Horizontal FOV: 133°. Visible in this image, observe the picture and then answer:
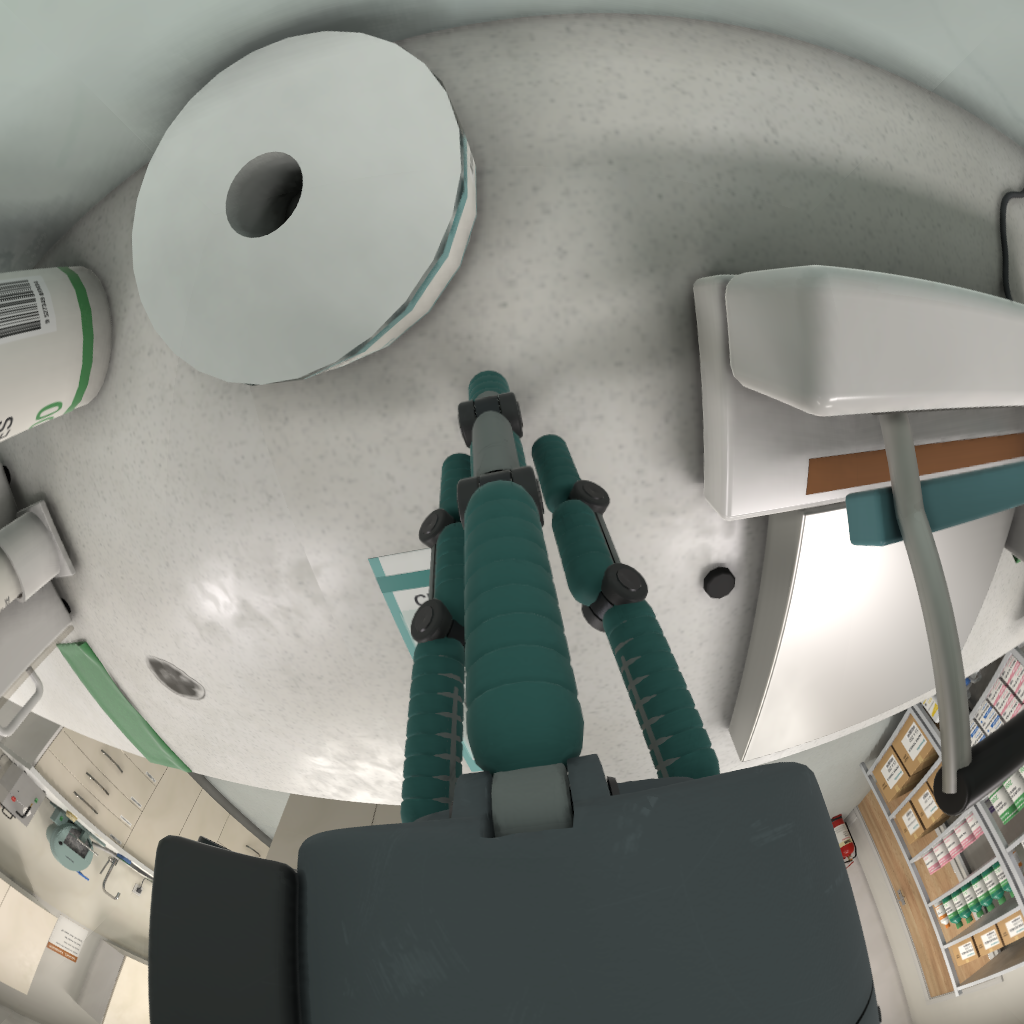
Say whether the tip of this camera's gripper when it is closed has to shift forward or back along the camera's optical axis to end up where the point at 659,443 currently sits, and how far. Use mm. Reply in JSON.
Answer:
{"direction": "forward", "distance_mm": 53}

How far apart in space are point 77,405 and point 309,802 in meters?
1.830

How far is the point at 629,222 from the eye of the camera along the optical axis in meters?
0.179

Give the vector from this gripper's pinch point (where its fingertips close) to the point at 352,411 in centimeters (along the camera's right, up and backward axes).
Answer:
(-8.3, 3.1, -5.0)

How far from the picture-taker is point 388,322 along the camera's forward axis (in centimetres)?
15.9

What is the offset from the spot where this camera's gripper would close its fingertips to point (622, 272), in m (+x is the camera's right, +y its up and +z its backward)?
(0.059, 0.094, -0.016)

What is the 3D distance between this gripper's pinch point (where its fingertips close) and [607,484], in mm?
86

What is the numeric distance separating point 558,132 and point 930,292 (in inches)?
7.06

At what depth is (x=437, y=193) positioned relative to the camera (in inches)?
5.21

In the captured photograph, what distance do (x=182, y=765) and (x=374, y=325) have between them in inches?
25.63

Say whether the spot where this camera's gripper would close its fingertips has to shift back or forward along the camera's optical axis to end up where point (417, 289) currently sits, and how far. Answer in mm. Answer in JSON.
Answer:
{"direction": "back", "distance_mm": 20}

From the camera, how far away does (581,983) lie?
23 millimetres

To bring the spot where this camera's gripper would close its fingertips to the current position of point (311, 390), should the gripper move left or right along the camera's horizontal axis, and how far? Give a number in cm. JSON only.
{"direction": "left", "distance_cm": 10.6}

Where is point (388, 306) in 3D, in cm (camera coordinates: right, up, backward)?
(-4.7, 7.9, -15.2)

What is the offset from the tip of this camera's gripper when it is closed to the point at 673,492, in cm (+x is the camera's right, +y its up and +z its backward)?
(9.6, -1.3, -6.5)

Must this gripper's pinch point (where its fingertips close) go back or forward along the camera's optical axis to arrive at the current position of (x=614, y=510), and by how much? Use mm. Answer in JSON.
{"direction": "forward", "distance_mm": 71}

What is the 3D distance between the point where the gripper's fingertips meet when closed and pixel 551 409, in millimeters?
61

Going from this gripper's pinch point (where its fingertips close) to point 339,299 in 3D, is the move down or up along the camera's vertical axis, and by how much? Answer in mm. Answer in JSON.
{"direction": "up", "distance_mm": 59}

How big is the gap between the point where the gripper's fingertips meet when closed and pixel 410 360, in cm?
8.2

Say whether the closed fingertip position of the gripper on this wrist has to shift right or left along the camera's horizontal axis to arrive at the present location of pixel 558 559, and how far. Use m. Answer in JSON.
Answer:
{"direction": "right", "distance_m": 0.032}
